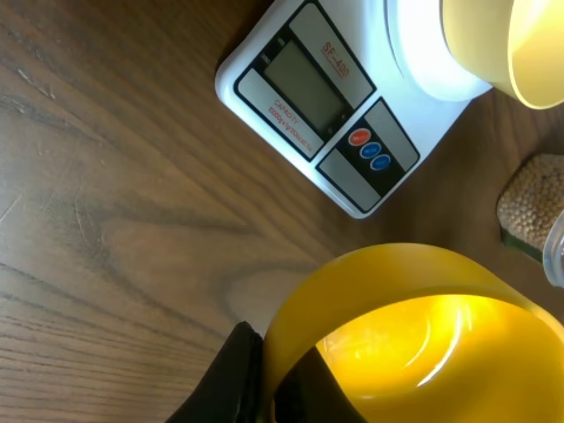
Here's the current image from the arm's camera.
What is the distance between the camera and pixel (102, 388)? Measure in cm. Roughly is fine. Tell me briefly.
Approximately 23 centimeters.
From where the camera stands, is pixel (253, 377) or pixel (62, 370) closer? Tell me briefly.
Pixel (253, 377) is closer.
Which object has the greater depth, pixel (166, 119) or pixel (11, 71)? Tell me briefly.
It would be pixel (166, 119).
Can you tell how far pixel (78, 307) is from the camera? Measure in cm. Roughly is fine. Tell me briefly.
It's about 20 centimeters away.
